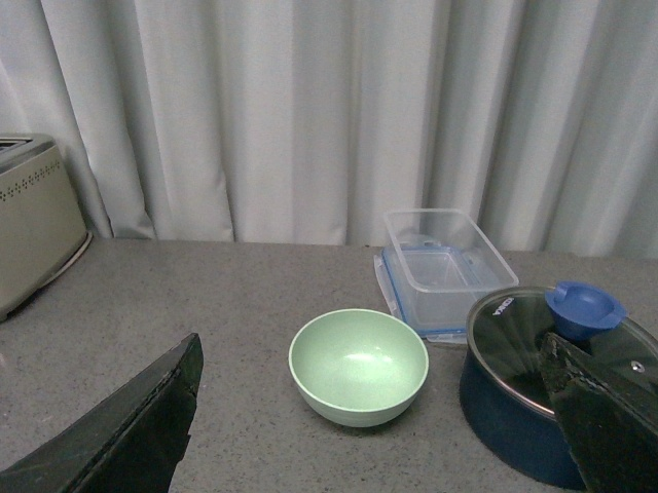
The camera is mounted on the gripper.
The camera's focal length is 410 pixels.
Q: What's the z-distance of the lidded pot at (504, 411) from the camera? Use centimeters.
A: Looks like 33.9 centimetres.
Q: Would you say the lidded pot at (504, 411) is left or right of the gripper?
A: Looks like right.
Q: vertical offset of the lidded pot at (504, 411) from the tool axis in the end effector's frame? Use centimeters.
A: About 21.6 centimetres down.
